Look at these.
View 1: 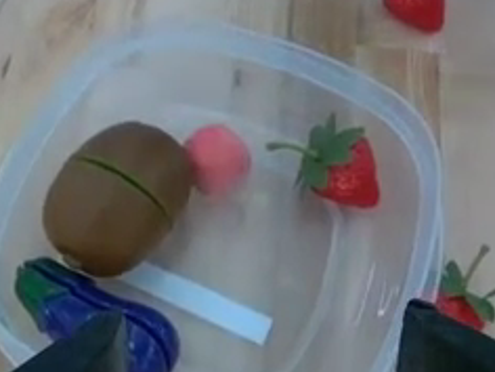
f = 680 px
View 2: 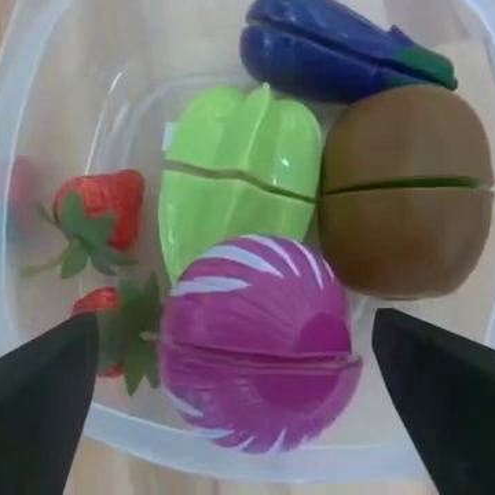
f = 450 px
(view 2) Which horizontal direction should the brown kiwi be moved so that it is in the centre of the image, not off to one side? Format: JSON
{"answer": "left"}
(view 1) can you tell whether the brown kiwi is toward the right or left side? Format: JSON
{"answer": "left"}
